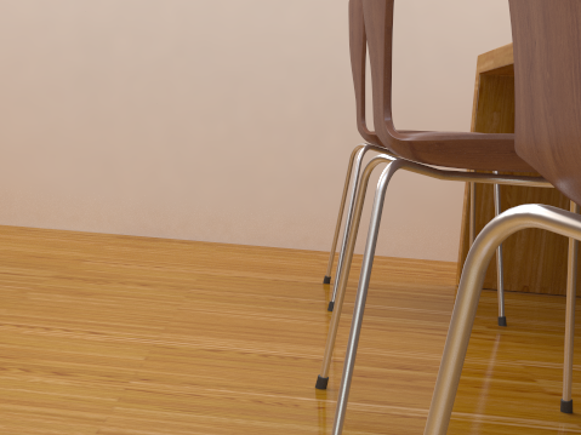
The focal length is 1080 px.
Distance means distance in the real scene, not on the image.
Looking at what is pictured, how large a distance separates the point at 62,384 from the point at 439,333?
3.01 feet

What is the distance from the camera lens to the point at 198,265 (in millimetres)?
2882

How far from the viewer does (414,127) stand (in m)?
3.44

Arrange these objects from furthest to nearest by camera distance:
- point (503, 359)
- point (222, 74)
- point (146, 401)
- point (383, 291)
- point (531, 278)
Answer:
point (222, 74)
point (531, 278)
point (383, 291)
point (503, 359)
point (146, 401)

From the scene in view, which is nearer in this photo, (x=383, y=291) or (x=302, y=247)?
(x=383, y=291)

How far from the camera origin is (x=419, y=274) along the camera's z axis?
309 cm

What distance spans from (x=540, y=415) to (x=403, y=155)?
50 centimetres

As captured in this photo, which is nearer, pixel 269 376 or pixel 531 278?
pixel 269 376

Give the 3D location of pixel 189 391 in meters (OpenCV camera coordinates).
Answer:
(-0.15, 0.25, 1.55)

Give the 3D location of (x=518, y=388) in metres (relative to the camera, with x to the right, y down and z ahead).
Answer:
(0.36, 0.27, 1.77)

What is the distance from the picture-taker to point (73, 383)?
1.53m

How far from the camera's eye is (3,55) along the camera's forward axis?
3426 millimetres

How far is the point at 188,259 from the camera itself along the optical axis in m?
2.99

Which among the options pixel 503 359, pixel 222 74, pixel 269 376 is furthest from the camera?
pixel 222 74

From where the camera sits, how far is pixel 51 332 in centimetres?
187

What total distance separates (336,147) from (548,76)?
2998 mm

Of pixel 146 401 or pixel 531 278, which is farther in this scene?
pixel 531 278

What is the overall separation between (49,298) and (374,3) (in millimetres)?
1154

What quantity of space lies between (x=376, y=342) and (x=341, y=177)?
4.76ft

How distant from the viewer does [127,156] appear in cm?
345

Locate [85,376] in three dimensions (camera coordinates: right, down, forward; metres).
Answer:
(-0.30, 0.24, 1.58)

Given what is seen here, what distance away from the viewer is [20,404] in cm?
140

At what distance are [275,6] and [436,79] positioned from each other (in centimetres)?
55
